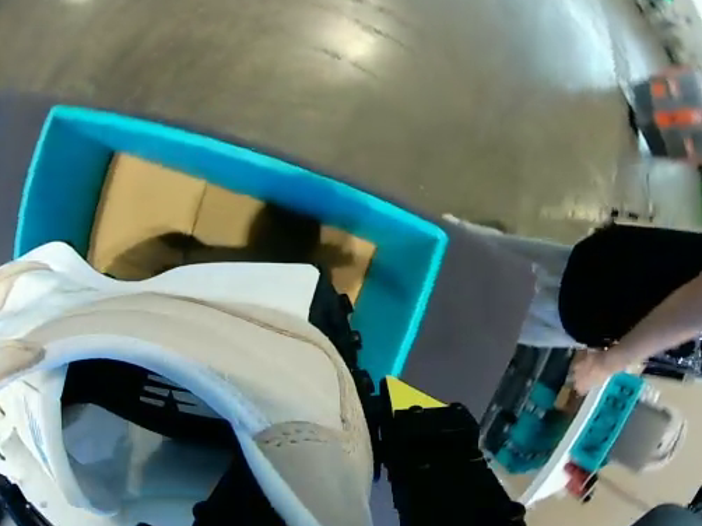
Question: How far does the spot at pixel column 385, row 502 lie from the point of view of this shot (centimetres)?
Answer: 43.1 cm

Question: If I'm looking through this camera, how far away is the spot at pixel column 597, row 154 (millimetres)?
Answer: 1596 mm

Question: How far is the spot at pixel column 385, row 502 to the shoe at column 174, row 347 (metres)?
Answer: 0.583 m

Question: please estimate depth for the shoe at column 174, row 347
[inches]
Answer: 2.7 in

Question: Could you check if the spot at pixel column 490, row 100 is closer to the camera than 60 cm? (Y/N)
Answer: N

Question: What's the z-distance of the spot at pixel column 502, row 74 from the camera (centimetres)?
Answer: 127.2 cm

